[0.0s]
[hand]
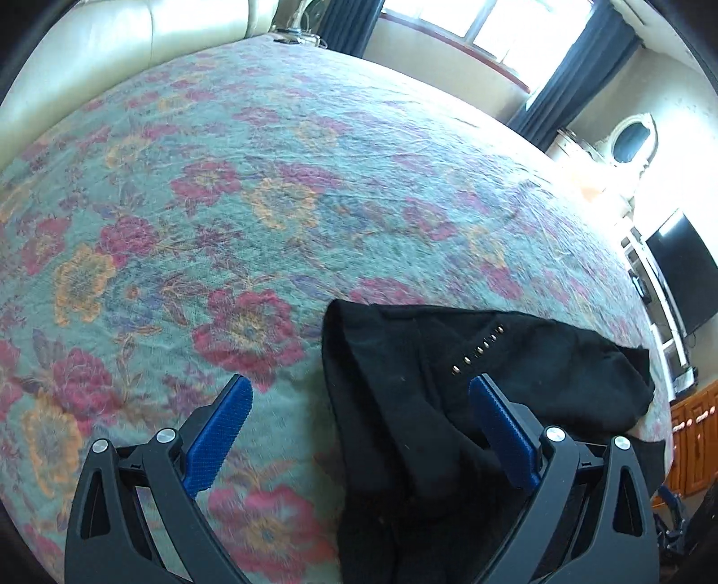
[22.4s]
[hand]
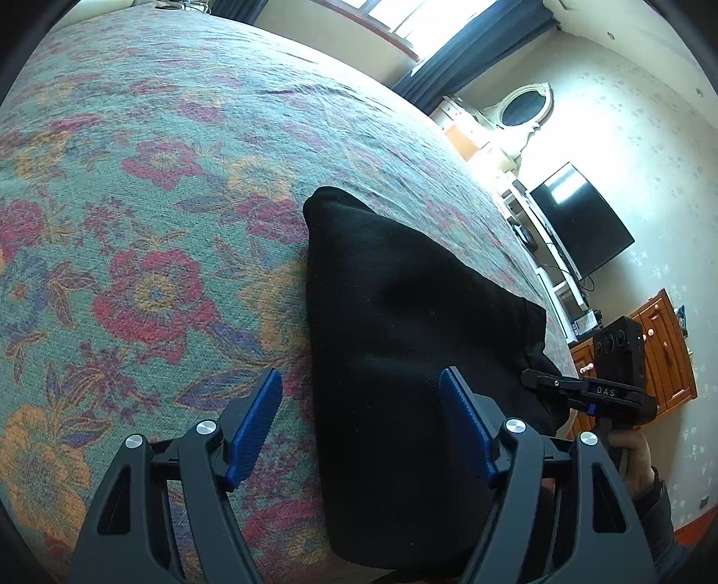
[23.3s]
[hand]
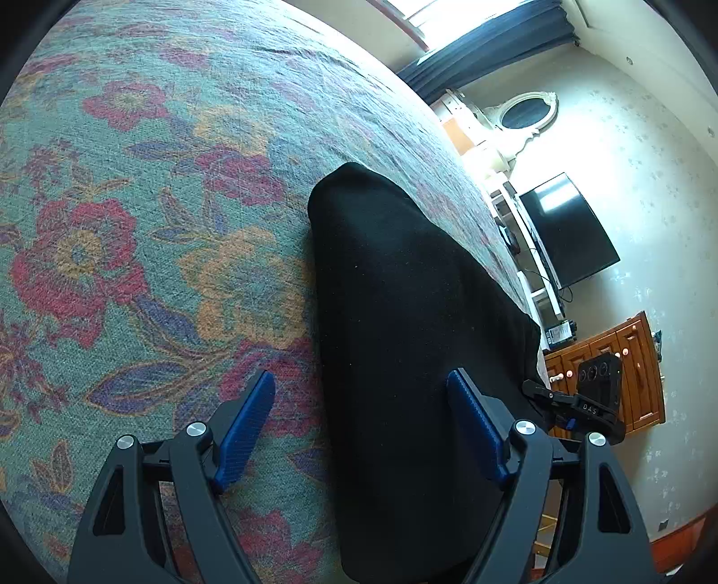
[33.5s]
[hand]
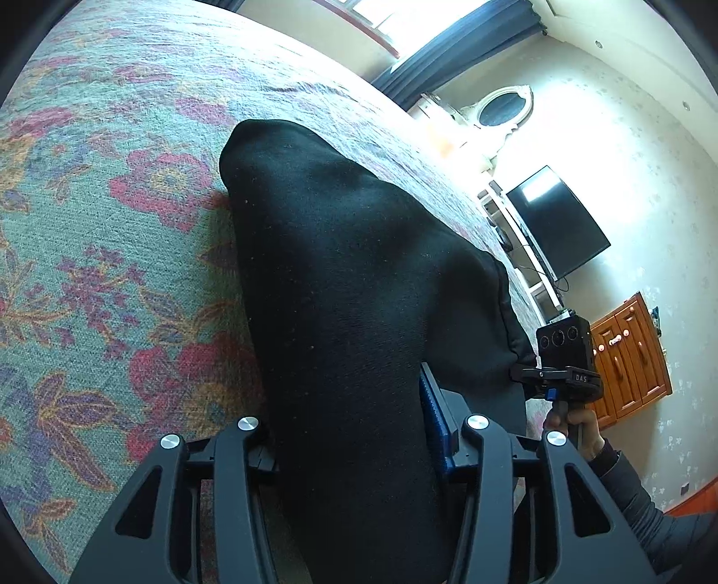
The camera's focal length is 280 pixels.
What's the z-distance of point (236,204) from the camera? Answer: 12.1 centimeters
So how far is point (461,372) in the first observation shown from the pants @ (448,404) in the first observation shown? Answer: 3.0 centimeters
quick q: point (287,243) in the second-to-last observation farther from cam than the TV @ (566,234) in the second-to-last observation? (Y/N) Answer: N
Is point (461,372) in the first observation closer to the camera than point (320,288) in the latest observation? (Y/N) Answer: N
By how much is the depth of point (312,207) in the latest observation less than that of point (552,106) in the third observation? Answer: 165.6 centimeters
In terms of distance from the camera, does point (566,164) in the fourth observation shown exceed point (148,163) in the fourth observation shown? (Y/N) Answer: Y
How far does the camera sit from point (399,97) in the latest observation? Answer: 252.7 centimeters
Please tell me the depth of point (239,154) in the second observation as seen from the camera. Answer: 22.4 centimeters
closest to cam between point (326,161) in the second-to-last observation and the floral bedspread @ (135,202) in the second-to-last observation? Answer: the floral bedspread @ (135,202) in the second-to-last observation
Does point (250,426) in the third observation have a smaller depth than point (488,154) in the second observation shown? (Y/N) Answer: Y
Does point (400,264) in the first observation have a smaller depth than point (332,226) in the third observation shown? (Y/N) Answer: N
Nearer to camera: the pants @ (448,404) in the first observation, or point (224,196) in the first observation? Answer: the pants @ (448,404) in the first observation
